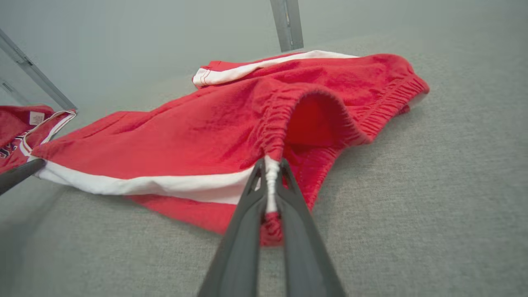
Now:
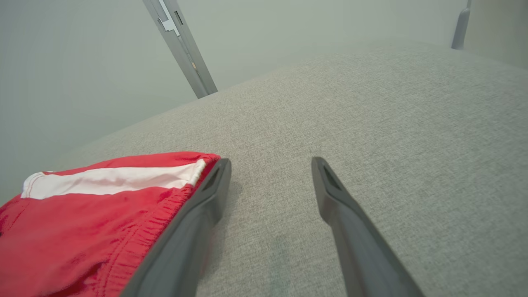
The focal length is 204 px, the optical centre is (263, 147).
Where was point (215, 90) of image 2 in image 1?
[301, 47]
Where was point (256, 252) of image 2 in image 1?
[402, 212]
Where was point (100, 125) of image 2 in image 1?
[185, 64]
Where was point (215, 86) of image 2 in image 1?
[302, 43]
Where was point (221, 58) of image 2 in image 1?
[318, 11]
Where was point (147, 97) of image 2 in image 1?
[233, 44]
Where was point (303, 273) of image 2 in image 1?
[466, 249]
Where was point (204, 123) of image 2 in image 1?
hidden
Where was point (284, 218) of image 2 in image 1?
[438, 185]
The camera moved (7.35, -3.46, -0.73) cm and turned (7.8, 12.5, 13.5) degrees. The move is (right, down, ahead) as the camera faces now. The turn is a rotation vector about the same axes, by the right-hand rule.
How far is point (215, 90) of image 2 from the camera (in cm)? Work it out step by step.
Same point in image 1: (301, 47)
Lens distortion: small
With the camera's turn undone = (301, 47) rotated by (-7.8, -12.5, -13.5) degrees = (236, 79)
Parallax in x = 236 - 215 = 21 px
Pixels from centre = 236 - 263 = -27 px
Depth = (focal length * move right - pixels from centre * move ahead) / parallax = (204 * 7.35 - (-27) * (-0.73)) / 21 = (1499.4 - 19.71) / 21 = 1479.69 / 21 = 70.5 cm
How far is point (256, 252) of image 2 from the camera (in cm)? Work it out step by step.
Same point in image 1: (402, 212)
Lens distortion: small
With the camera's turn undone = (402, 212) rotated by (-7.8, -12.5, -13.5) degrees = (362, 207)
Parallax in x = 362 - 256 = 106 px
Pixels from centre = 362 - 263 = 99 px
Depth = (focal length * move right - pixels from centre * move ahead) / parallax = (204 * 7.35 - 99 * (-0.73)) / 106 = (1499.4 - (-72.27)) / 106 = 1571.67 / 106 = 14.8 cm
